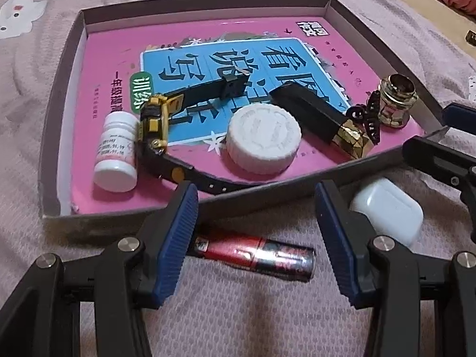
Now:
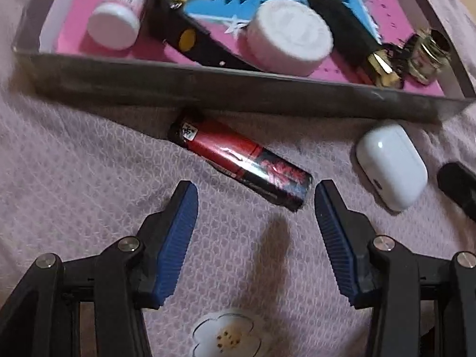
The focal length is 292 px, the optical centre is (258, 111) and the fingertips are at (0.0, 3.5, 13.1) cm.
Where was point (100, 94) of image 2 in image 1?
[119, 233]
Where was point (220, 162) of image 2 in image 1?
[234, 261]
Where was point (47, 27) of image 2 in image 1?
[60, 185]
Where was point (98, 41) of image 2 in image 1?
[106, 189]
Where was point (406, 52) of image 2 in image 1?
[373, 109]
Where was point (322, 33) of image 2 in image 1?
[290, 126]
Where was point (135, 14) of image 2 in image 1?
[129, 164]
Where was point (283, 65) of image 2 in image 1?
[262, 169]
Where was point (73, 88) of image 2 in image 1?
[97, 234]
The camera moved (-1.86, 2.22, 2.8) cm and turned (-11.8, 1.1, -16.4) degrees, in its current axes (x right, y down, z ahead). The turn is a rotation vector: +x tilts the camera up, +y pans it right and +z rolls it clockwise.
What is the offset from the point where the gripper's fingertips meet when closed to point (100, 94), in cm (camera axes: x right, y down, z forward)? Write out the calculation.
Same point in image 1: (119, 233)
Lens distortion: too large to triangulate
Depth by eye: about 12.0 cm
Right of the camera: about -7.3 cm
Down from the camera: about -0.8 cm
From the fingertips = (right, down, depth) - fingertips = (-7.3, -0.8, 12.0) - (0.0, 3.5, 13.1) = (-7.3, -4.3, -1.1) cm
Between the fingers? no
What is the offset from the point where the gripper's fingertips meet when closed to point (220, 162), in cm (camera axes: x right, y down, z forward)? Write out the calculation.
Same point in image 1: (234, 261)
Lens distortion: too large to triangulate
Depth by eye: about 14.2 cm
Right of the camera = (x - centre x) * depth / focal length = (220 - 258) * 14.2 / 292 = -1.8 cm
Down from the camera = (y - centre y) * depth / focal length = (162 - 111) * 14.2 / 292 = 2.5 cm
From the fingertips = (right, down, depth) - fingertips = (-1.8, 2.5, 14.2) - (0.0, 3.5, 13.1) = (-1.8, -1.0, 1.1) cm
Between the fingers? maybe
